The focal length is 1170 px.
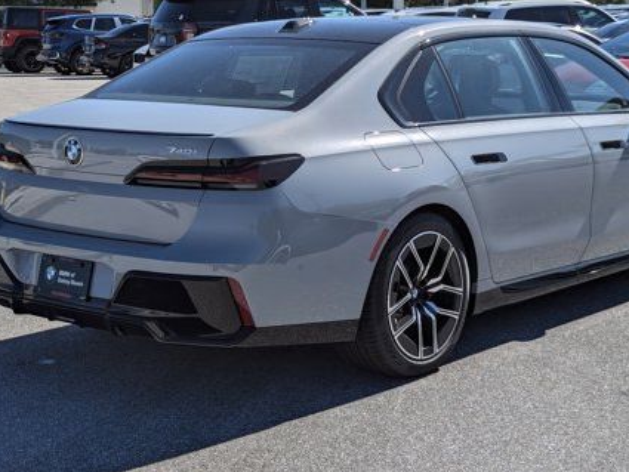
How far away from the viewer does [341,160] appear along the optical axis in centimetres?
449

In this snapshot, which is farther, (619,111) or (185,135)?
(619,111)

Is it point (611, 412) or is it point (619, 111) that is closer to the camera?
point (611, 412)

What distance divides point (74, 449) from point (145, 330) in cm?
49

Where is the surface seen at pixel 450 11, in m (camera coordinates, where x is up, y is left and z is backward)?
(4.06, -2.46, -21.01)

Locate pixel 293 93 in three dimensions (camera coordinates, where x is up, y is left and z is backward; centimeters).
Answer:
(58, 8, -477)

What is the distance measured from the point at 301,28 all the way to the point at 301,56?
41cm

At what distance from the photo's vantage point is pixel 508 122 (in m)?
5.32

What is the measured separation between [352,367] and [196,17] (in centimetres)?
1517

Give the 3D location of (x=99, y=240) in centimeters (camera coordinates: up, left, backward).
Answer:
(-2, 80, -443)

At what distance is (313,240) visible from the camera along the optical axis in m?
4.33

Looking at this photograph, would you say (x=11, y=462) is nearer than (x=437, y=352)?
Yes

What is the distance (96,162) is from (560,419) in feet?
6.52

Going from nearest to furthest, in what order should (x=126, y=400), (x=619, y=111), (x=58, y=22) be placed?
(x=126, y=400)
(x=619, y=111)
(x=58, y=22)

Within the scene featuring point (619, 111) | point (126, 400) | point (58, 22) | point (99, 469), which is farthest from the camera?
point (58, 22)

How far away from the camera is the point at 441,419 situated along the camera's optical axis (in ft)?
14.4

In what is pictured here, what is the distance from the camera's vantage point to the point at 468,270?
16.6 feet

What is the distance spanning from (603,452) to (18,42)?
32396 millimetres

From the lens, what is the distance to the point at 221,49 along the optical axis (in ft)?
17.8

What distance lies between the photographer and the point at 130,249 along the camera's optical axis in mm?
4328

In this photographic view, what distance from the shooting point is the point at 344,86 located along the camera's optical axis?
477 centimetres

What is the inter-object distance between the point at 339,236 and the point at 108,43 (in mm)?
26764

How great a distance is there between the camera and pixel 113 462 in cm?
396
